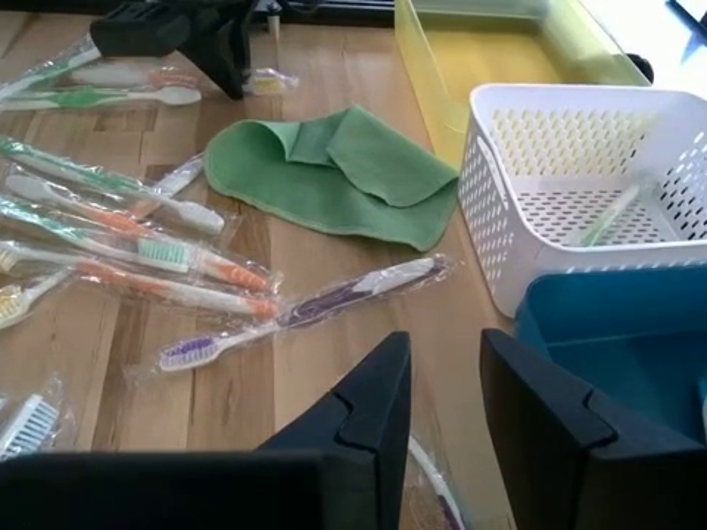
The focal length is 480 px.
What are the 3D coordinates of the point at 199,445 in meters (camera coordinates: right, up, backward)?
(-0.076, -0.090, -0.246)

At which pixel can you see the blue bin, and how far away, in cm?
(663,346), 29.0 cm

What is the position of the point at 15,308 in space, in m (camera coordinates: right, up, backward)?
(-0.184, -0.024, -0.282)

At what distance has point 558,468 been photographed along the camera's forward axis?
0.204 feet

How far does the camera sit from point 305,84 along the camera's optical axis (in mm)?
444

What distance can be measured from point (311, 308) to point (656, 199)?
0.962 ft

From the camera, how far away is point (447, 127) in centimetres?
35.6

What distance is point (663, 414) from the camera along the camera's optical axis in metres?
0.262

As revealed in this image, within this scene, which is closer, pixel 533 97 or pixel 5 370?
pixel 5 370

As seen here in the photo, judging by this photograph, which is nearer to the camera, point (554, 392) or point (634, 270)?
point (554, 392)

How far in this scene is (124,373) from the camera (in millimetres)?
268

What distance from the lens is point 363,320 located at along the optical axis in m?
0.295

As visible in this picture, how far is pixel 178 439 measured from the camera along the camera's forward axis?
24.8 cm

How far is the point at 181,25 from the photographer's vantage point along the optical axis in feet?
1.100

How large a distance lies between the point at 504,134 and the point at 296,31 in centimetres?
27.3

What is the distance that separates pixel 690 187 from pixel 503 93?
0.168 m

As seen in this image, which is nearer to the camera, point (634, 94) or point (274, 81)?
point (634, 94)
